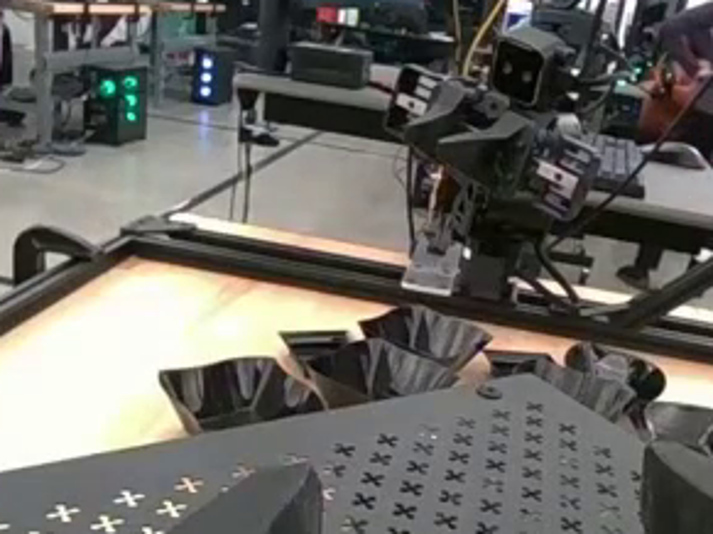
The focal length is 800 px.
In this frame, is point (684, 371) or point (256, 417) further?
point (684, 371)

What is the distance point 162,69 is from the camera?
5548mm

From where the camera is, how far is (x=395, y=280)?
84.4 cm

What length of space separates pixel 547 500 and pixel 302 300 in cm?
57.0

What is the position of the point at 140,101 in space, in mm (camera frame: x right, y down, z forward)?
(-1341, -1026, 5154)

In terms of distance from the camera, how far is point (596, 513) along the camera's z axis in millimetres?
226

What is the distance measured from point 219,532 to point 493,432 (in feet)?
0.655

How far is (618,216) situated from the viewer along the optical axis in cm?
103.1

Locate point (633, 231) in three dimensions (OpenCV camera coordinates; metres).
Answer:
(0.366, -0.046, 1.033)

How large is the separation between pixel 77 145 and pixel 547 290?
4.871 meters

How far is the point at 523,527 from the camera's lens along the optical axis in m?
0.215

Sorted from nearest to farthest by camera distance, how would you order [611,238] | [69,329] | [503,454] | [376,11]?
[503,454] < [69,329] < [611,238] < [376,11]

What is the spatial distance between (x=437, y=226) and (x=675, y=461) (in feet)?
2.407

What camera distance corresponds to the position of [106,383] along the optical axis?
1.905 feet

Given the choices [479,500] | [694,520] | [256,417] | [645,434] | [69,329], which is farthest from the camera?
[69,329]

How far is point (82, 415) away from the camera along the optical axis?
0.532m

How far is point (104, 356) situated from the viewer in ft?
2.030

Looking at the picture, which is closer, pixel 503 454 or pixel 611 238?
pixel 503 454

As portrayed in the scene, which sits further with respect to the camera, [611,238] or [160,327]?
[611,238]

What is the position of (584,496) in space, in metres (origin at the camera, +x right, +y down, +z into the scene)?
(0.070, 0.070, 0.234)

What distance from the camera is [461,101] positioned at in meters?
0.616

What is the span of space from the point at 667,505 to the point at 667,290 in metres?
0.749

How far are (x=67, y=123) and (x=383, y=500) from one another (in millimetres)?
5249
